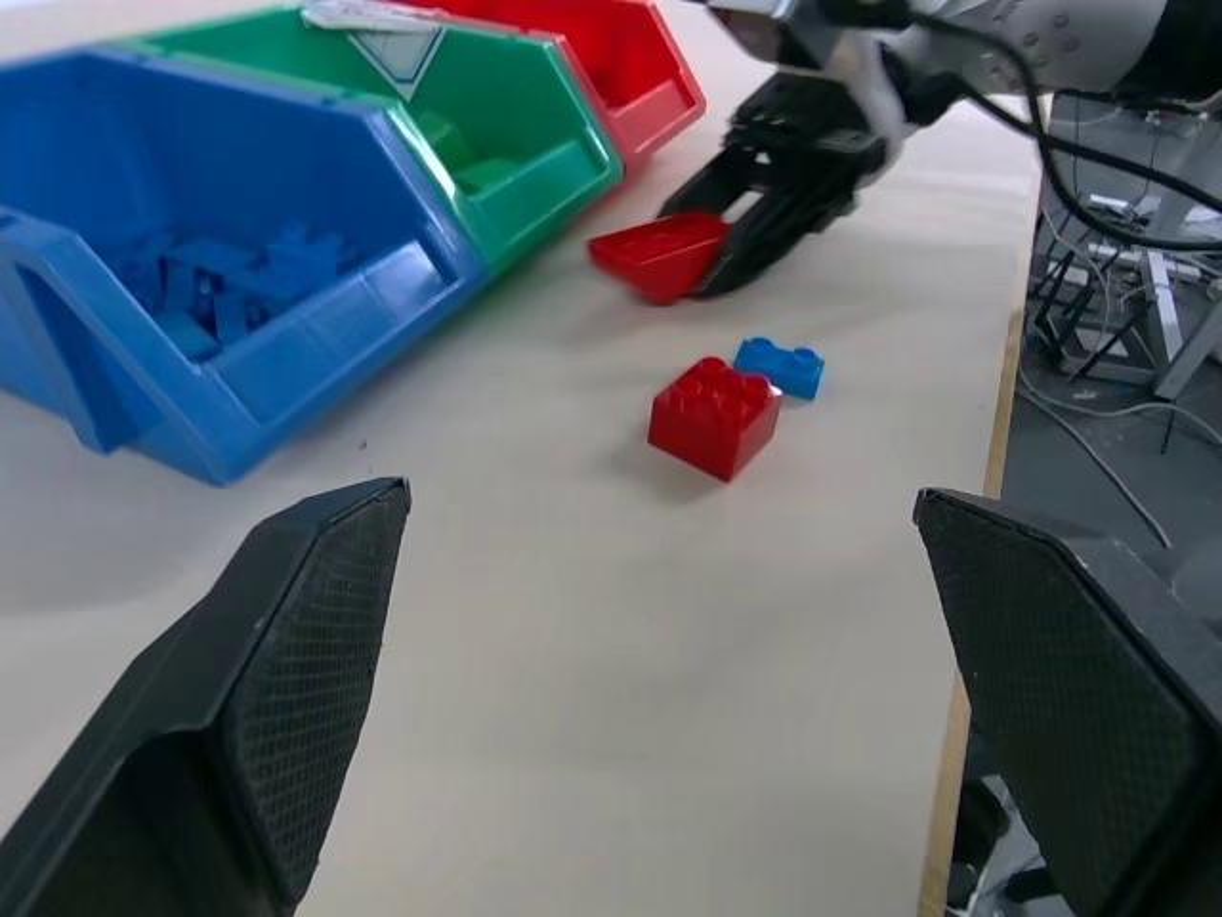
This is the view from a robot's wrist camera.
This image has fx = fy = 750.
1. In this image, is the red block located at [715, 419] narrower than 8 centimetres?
yep
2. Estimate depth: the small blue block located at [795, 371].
26.7 centimetres
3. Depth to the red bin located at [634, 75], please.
43.9 centimetres
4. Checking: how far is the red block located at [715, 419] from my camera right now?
23.0 centimetres
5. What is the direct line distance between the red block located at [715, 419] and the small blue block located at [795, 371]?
5.3 centimetres
